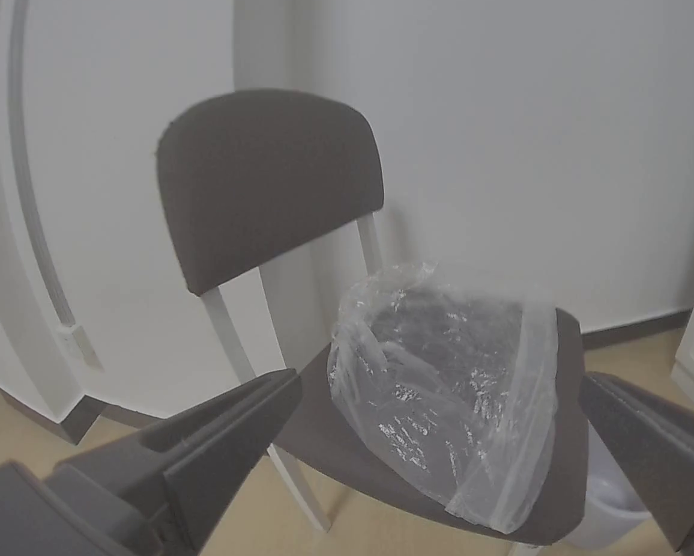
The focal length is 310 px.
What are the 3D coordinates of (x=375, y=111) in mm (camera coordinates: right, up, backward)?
(50, 371, -639)

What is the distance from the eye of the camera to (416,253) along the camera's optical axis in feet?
2.566

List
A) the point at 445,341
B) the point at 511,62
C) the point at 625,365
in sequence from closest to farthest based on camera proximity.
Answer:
the point at 445,341 < the point at 511,62 < the point at 625,365

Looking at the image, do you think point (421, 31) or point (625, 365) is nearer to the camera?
point (421, 31)

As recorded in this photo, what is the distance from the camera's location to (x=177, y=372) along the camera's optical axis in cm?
73.5

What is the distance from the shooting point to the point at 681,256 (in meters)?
0.636

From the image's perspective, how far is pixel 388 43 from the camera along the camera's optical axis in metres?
0.562

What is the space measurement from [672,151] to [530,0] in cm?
59.5

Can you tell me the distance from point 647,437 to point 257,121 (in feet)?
1.306

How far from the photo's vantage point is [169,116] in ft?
1.480

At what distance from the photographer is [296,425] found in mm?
363

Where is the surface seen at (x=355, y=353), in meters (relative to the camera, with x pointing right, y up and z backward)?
(0.008, -0.084, -0.357)

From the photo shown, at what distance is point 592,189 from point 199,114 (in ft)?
2.801

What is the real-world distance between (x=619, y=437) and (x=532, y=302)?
1.474 ft

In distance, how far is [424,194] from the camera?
0.709m

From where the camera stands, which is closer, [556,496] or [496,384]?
[556,496]

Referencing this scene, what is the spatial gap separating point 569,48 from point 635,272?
712mm

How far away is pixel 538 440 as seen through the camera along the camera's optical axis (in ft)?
0.787

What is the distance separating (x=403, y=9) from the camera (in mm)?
520

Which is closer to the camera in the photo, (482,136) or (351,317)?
(351,317)

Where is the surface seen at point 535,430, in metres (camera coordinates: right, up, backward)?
(0.166, -0.153, -0.248)

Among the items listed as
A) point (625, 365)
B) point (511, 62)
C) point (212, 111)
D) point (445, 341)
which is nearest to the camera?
point (212, 111)

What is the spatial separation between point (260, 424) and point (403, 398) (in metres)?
0.250
